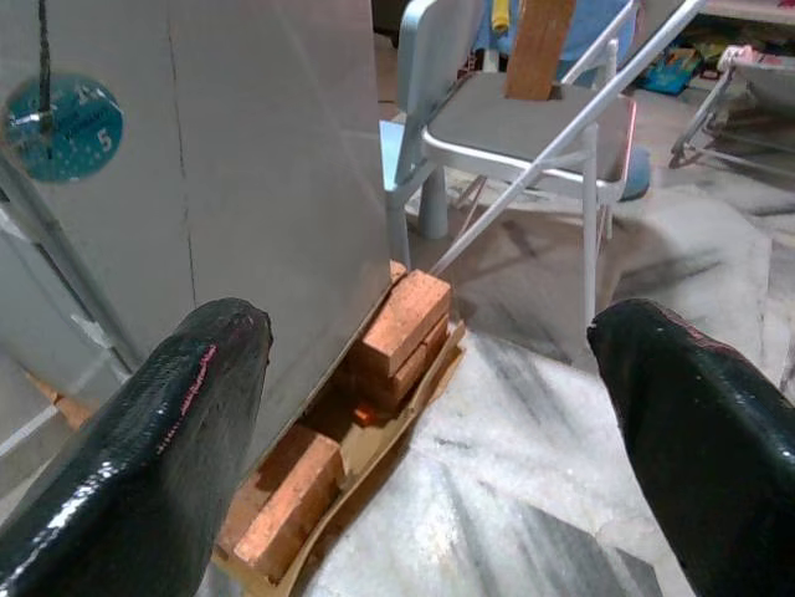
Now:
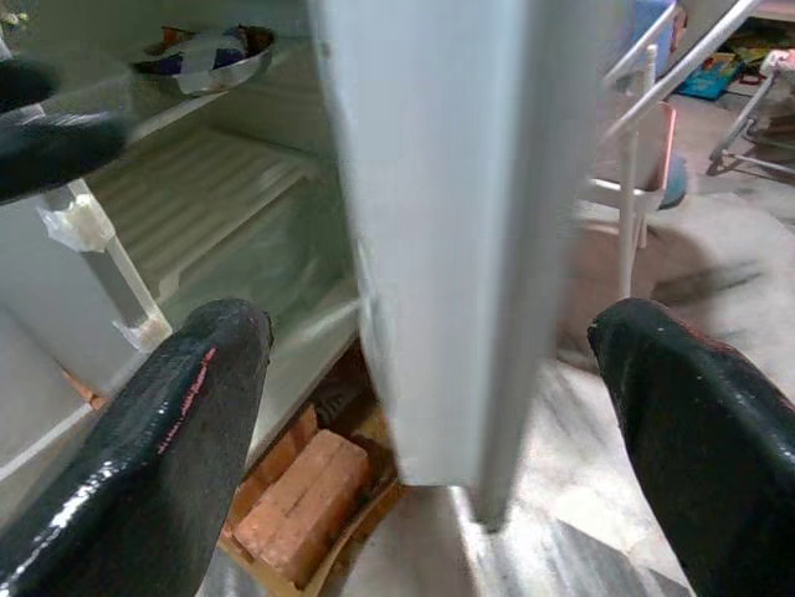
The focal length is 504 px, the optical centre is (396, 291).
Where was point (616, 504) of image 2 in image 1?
[585, 487]
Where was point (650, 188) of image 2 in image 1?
[612, 179]
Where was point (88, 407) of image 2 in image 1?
[53, 408]
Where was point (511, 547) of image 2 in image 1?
[483, 534]
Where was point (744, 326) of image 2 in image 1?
[705, 313]
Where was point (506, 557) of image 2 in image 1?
[478, 544]
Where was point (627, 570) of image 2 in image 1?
[595, 550]
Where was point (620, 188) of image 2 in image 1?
[582, 179]
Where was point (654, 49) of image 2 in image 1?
[614, 43]
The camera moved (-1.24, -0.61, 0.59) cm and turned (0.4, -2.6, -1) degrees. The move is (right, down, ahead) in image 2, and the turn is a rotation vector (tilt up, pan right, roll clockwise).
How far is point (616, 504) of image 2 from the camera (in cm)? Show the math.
In image 1: (585, 487)
Lens distortion: small
Corrected for the turn = (585, 487) rotated by (-0.4, 2.6, 1) degrees = (609, 498)
Shift in x = 609 − 616 = -7 px, too small to triangulate
Estimated depth ≈ 86.4 cm
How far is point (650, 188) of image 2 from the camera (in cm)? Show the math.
In image 1: (612, 179)
Lens distortion: small
Corrected for the turn = (612, 179) rotated by (-0.4, 2.6, 1) degrees = (641, 184)
Shift in x = 641 − 650 = -9 px, too small to triangulate
Estimated depth ≈ 85.9 cm
